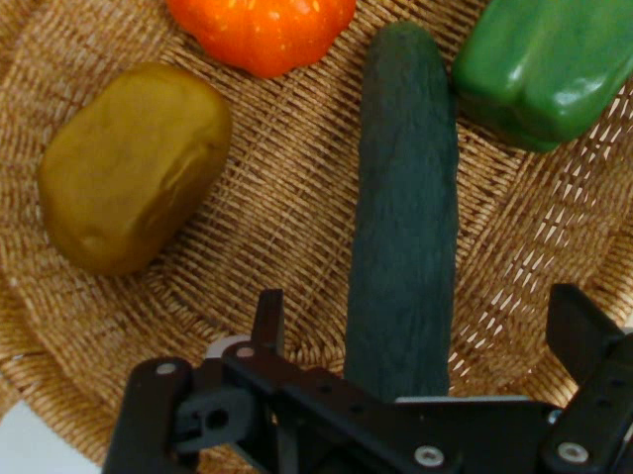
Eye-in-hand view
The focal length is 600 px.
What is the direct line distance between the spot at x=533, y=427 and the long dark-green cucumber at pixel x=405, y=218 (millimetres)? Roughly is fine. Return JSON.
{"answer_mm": 113}
